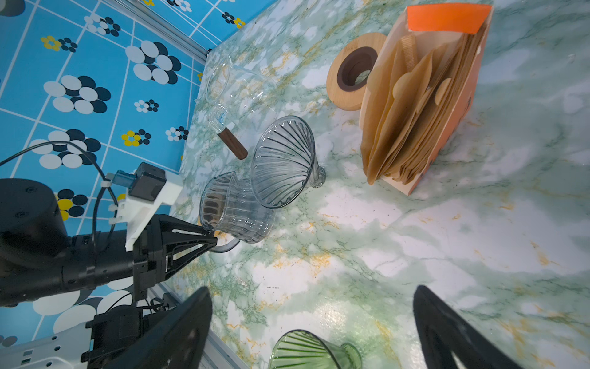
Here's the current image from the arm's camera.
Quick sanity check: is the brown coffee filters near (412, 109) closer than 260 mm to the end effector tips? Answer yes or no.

Yes

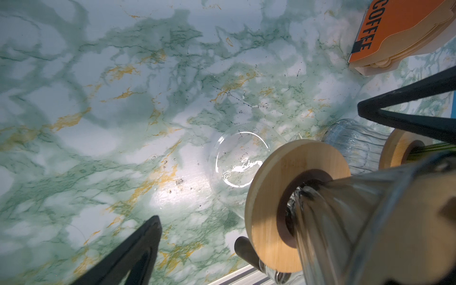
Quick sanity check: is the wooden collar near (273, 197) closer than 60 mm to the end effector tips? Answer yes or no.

Yes

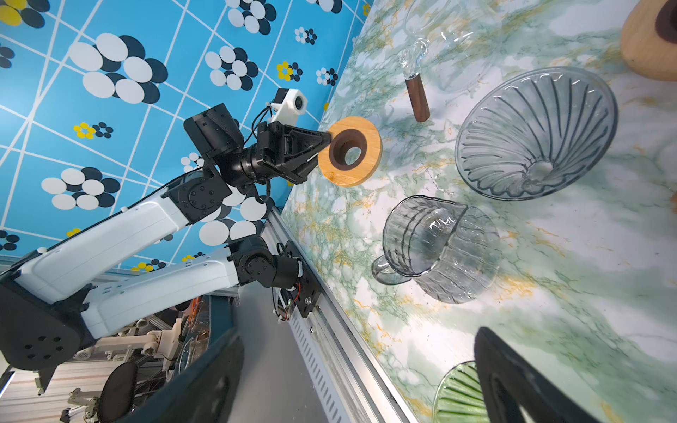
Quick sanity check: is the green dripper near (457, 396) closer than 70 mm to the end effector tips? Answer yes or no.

No

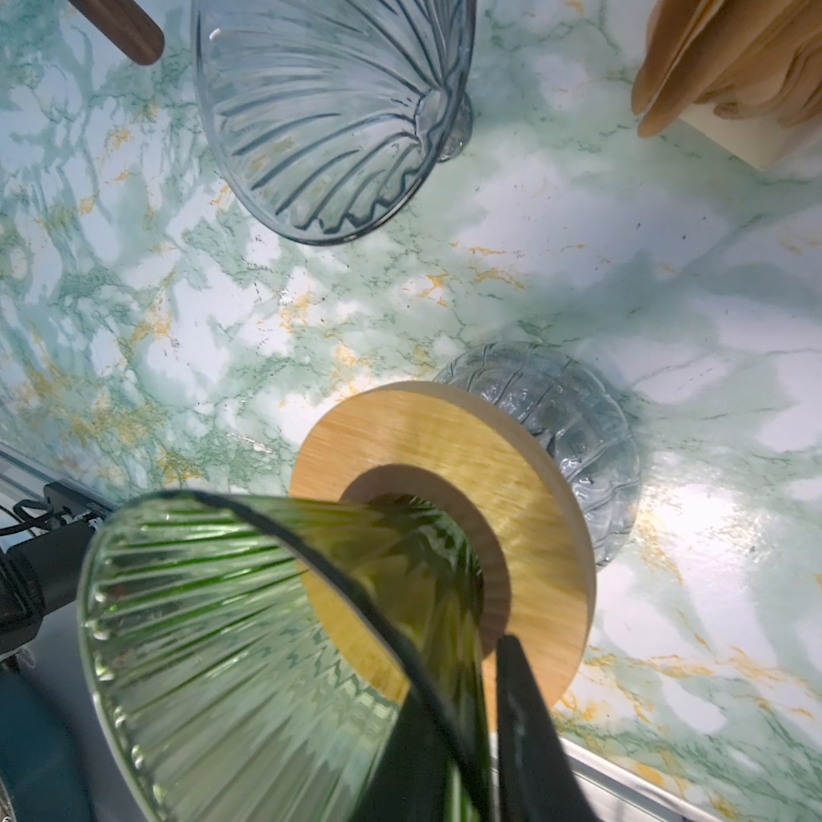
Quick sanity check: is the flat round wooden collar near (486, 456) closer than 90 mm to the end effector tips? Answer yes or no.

Yes

